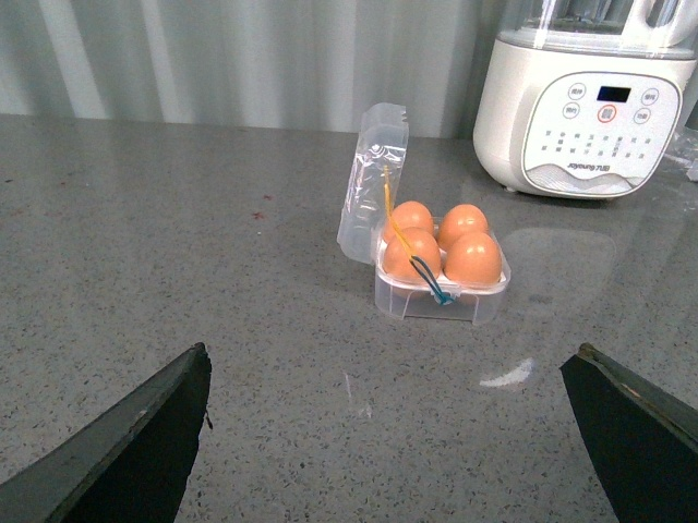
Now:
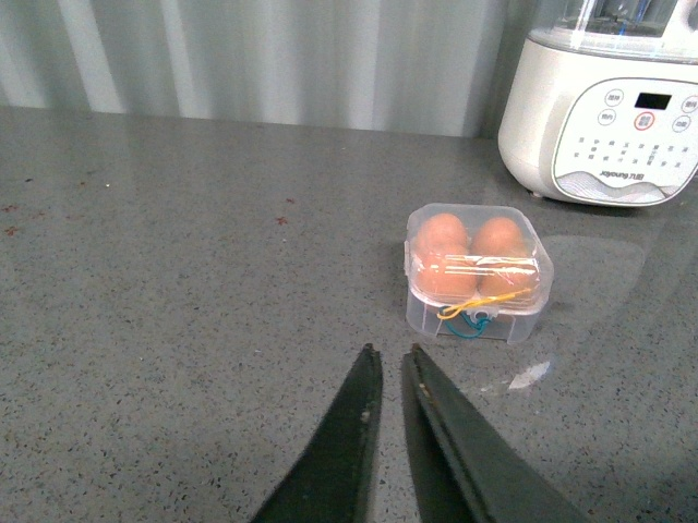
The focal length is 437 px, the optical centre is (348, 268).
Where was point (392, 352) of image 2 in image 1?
[359, 333]
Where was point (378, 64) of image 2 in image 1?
[357, 68]
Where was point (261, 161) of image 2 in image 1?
[241, 162]
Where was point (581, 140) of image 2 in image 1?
[548, 133]
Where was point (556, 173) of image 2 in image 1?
[526, 166]
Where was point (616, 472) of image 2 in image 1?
[572, 439]
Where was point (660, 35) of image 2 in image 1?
[620, 32]
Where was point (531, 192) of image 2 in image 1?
[505, 187]
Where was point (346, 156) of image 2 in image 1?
[325, 156]
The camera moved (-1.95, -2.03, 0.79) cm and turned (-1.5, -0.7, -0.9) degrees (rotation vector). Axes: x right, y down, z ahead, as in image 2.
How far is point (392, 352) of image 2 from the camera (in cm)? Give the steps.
Match in image 1: (359, 333)
Lens distortion: small
Corrected for the turn = (359, 333) rotated by (1.5, 0.7, 0.9) degrees = (363, 322)
Shift in y = 322 − 352 = -30 px
Pixels from centre = 322 − 268 = 54 px
Depth = (focal length × move down − pixels from centre × move ahead) ÷ shift = (437 × (-2.03) − 54 × 0.79) ÷ (-30) = (-887.11 − 42.66) ÷ (-30) = -929.77 ÷ (-30) = 31.0 cm
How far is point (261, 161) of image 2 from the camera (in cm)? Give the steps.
Match in image 1: (241, 162)
Lens distortion: small
Corrected for the turn = (241, 162) rotated by (1.5, 0.7, 0.9) degrees = (248, 148)
Shift in x = 248 − 261 = -13 px
Pixels from centre = 248 − 348 = -100 px
Depth = (focal length × move right − pixels from centre × move ahead) ÷ shift = (437 × (-1.95) − (-100) × 0.79) ÷ (-13) = (-852.15 − (-79)) ÷ (-13) = -773.15 ÷ (-13) = 59.5 cm
